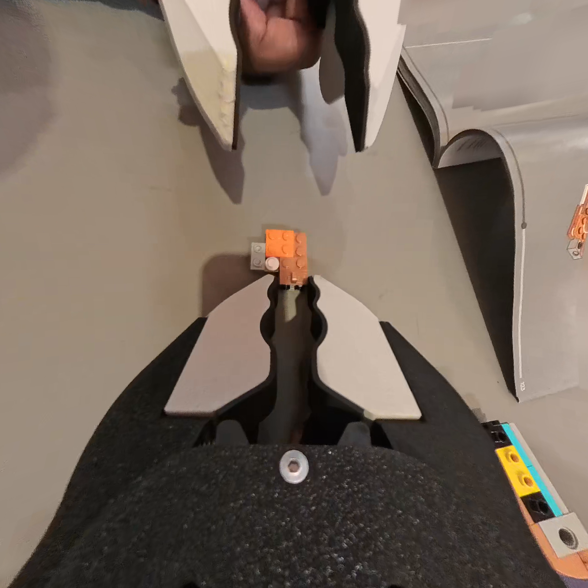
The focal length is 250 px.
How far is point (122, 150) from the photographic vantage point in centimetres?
15.7

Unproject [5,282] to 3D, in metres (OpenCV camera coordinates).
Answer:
(-0.160, -0.006, 0.136)

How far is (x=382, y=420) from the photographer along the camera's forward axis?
0.207 ft

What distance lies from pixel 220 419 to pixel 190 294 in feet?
0.317

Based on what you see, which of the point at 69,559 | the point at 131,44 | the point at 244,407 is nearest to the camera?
the point at 69,559

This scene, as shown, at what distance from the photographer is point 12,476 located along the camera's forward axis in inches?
4.71

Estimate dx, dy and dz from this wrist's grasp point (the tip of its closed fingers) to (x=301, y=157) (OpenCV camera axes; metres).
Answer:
(0.005, -0.084, 0.022)

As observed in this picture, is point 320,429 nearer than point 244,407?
No

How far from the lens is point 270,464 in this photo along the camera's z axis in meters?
0.050

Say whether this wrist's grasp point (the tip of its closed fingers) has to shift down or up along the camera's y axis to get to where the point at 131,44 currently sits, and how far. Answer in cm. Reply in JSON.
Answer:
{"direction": "up", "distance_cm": 16.6}

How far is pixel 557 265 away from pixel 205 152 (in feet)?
0.717

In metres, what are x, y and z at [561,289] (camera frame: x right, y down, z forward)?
(0.151, -0.003, 0.139)

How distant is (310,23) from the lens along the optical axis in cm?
12.6

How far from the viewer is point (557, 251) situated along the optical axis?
0.134 m

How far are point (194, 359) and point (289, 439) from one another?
86mm

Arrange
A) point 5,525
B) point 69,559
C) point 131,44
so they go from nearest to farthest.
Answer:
point 69,559
point 5,525
point 131,44

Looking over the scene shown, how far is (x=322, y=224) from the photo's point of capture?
15.9cm

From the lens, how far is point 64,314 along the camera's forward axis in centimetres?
13.6

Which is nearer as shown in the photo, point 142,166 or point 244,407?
point 244,407

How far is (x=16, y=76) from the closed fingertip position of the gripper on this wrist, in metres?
0.225

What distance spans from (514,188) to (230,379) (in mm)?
161

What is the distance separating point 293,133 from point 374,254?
101 millimetres

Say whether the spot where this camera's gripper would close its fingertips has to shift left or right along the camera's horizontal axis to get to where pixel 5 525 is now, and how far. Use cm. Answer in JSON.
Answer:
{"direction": "left", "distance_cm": 13.5}

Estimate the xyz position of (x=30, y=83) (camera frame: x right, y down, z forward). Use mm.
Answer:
(-171, -137, 160)

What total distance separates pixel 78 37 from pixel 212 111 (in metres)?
0.188

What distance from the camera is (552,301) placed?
0.457 ft
